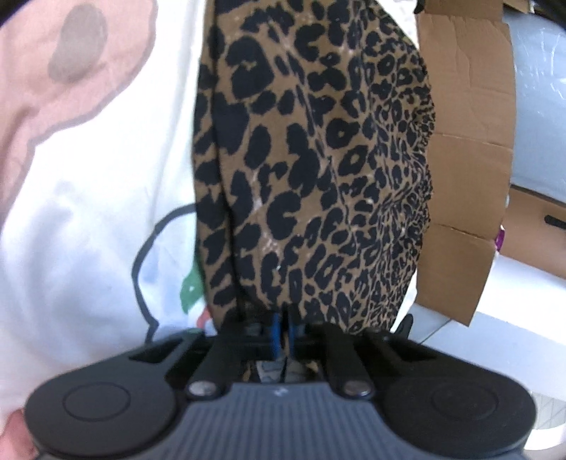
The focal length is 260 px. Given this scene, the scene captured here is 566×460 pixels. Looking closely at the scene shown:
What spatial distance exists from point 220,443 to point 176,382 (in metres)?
0.034

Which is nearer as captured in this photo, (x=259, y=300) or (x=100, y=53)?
(x=100, y=53)

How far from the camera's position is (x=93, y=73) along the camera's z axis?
6.2 cm

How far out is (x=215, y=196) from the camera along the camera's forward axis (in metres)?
0.123

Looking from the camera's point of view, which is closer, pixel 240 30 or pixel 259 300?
pixel 240 30

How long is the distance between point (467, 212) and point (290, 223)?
1.837 ft

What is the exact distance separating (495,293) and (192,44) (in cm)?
103.6

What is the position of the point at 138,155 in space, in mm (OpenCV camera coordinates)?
(-57, -35, 88)

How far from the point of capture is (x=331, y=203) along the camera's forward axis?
18.5 centimetres

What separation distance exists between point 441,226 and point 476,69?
41.8 cm

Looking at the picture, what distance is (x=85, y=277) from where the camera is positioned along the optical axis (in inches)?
3.18

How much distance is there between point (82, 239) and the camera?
7.8 cm

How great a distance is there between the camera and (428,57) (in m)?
0.457

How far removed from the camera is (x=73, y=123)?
63mm

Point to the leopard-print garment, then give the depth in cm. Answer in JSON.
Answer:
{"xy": [311, 159], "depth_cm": 15.5}

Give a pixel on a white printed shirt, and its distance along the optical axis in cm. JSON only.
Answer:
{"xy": [88, 198], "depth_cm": 7.7}

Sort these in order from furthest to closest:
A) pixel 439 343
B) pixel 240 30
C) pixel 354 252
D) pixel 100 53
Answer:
pixel 439 343, pixel 354 252, pixel 240 30, pixel 100 53

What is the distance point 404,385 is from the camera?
60 millimetres

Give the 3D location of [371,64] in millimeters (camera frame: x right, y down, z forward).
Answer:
(83, -171, 199)
